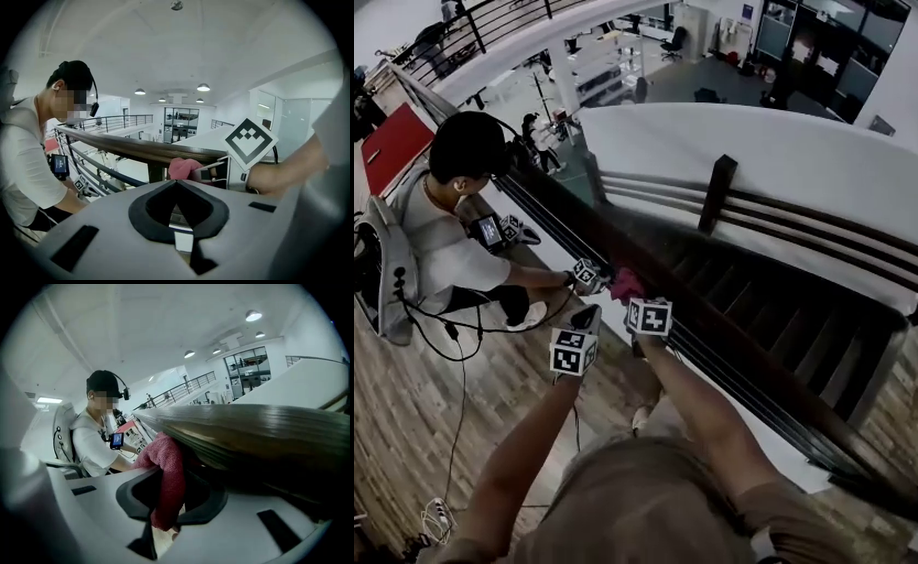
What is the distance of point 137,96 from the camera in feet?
20.992

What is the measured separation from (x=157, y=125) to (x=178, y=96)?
175.67 inches

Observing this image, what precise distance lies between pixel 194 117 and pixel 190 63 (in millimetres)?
5930

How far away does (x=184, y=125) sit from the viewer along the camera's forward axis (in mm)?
9374

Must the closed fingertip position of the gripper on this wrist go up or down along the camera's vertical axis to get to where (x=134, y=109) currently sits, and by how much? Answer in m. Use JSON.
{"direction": "up", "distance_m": 2.868}

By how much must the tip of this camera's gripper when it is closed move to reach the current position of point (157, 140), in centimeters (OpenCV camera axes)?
(-251.8, -11.3, 1001.9)

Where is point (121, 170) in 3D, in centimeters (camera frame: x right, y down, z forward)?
(-223.7, 119.0, 286.6)

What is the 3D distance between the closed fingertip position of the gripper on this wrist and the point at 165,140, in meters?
10.256

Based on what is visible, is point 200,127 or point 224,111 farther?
point 200,127

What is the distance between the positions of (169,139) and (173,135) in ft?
2.260

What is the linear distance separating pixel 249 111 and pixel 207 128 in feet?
20.223

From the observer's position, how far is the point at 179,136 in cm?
979.0

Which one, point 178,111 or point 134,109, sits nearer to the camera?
point 134,109

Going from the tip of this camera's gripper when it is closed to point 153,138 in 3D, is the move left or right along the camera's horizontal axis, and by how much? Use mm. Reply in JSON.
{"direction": "left", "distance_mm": 2939}

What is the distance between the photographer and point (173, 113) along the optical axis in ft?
30.674

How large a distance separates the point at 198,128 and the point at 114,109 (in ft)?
27.789

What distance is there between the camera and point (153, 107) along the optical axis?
30.381ft

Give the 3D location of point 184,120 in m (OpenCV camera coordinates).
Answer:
(0.809, -2.300, 9.265)

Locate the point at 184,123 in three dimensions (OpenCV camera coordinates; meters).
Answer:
(0.752, -2.000, 9.354)

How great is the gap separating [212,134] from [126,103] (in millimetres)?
7434

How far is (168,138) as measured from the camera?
1015.5 cm

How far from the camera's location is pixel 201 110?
8.155 meters

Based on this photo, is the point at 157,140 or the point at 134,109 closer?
the point at 134,109

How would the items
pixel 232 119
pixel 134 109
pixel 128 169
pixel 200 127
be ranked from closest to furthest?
1. pixel 128 169
2. pixel 232 119
3. pixel 134 109
4. pixel 200 127

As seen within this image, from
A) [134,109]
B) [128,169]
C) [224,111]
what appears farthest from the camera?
[134,109]

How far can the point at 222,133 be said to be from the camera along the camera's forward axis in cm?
168.0

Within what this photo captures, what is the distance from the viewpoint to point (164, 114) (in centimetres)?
934.8
